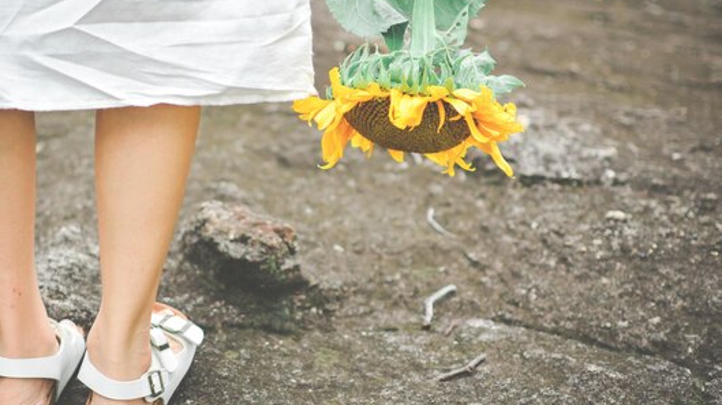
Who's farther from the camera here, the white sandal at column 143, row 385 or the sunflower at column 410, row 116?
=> The white sandal
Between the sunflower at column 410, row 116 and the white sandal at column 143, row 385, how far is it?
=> 0.40 m
